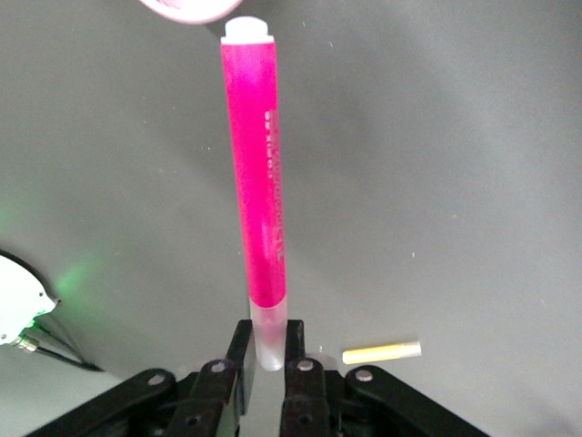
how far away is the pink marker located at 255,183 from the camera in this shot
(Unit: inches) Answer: 3.8
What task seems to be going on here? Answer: The gripper seems to be picking up or moving a pink marker.
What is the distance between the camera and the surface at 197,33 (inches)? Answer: 11.7
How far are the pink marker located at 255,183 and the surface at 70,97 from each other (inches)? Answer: 14.0
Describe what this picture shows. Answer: A black gripper holds a bright pink marker by its end above a plain grey surface, with a small yellow and white stick-shaped object to the right, a white object with a cable and a green glow to the left, and part of a pale rounded object at the top.
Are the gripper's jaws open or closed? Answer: Closed
